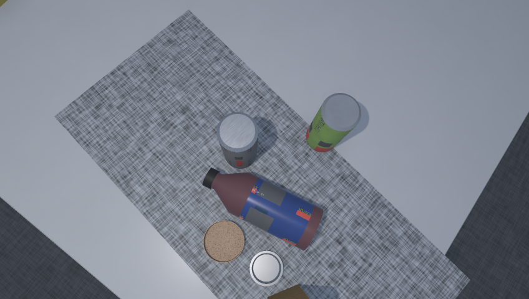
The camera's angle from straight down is 13 deg.
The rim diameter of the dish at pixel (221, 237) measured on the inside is 61 millimeters.
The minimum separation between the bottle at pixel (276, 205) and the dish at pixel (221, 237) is 15 millimeters.
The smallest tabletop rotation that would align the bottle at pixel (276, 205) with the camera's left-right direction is 26 deg.
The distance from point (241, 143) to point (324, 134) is 122 millimeters.
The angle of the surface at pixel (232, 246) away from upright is 90 deg.
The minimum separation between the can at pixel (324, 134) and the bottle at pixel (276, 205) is 85 millimeters.
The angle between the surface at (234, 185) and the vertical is 58 deg.
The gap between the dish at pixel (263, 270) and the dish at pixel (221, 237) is 20 millimeters.
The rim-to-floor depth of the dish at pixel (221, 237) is 10 millimeters.
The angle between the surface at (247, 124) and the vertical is 90 deg.
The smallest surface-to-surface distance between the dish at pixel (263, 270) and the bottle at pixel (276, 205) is 28 millimeters.
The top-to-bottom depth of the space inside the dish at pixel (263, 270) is 6 millimeters.
